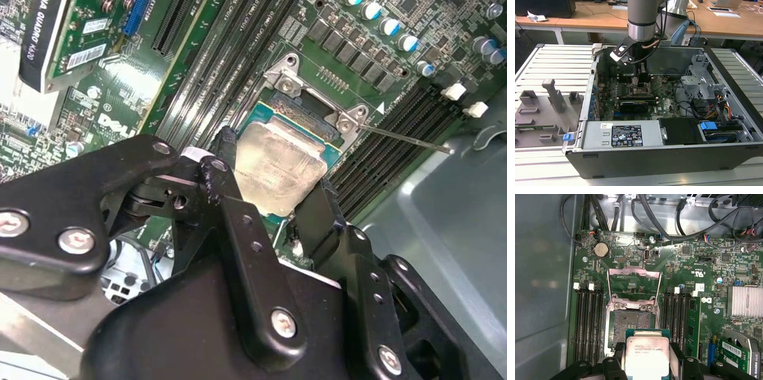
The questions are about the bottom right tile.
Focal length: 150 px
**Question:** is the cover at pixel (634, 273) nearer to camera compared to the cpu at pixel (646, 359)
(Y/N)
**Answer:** N

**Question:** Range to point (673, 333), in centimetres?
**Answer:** 21.7 centimetres

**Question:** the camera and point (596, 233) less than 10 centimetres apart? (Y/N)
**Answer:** N

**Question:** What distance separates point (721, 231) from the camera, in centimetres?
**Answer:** 23.6 centimetres

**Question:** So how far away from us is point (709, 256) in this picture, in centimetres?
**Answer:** 22.0 centimetres

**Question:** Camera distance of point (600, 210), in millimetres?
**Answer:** 234 millimetres

